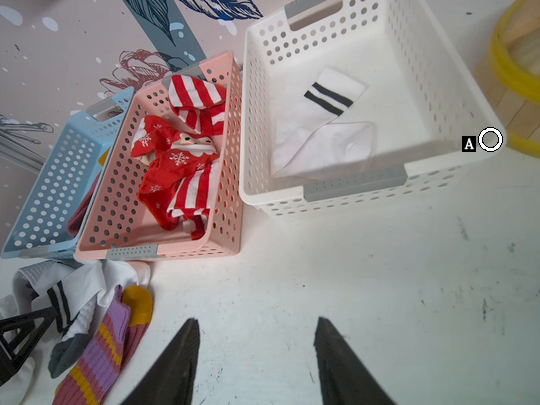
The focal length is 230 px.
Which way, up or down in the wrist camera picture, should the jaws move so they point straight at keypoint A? Up.
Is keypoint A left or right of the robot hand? Right.
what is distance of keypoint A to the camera 0.164 m.
